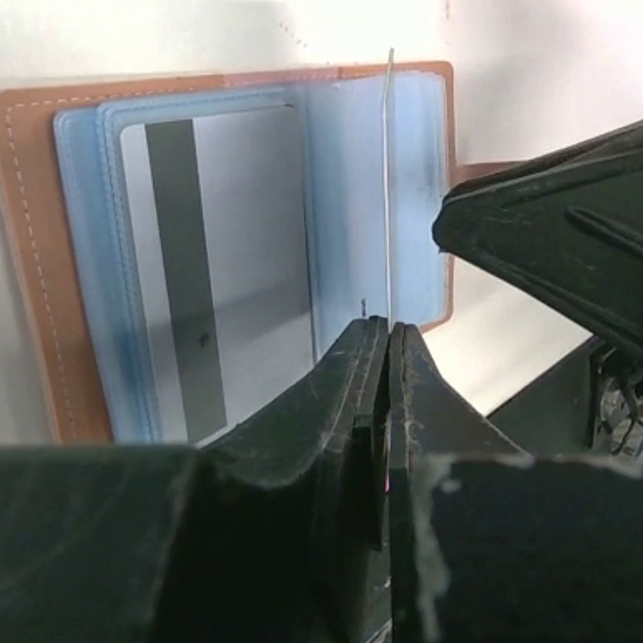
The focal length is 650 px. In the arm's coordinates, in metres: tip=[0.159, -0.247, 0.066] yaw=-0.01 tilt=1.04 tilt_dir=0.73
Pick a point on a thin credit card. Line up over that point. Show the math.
Thin credit card: pixel (215, 185)
Spot straight below the gripper: (244, 283)
Offset right in the picture ~ -0.007 m
Offset up in the picture ~ 0.028 m
Picture right, in the arm's axes = (cos(yaw), sin(yaw)) = (cos(-0.01), sin(-0.01)) = (1.000, -0.010)
Picture up, in the arm's axes = (-sin(yaw), cos(yaw)) = (0.010, 1.000)
Move = offset right * picture right + offset up * picture up = -0.007 * (1.000, -0.010) + 0.028 * (0.010, 1.000) = (-0.007, 0.028) m
New position = tip + move = (0.159, -0.247) + (-0.007, 0.028) = (0.152, -0.219) m
Length of the move = sqrt((-0.007)**2 + 0.028**2) = 0.029 m
Lined up before the move (within 0.02 m)? 0.029 >= 0.02, so no
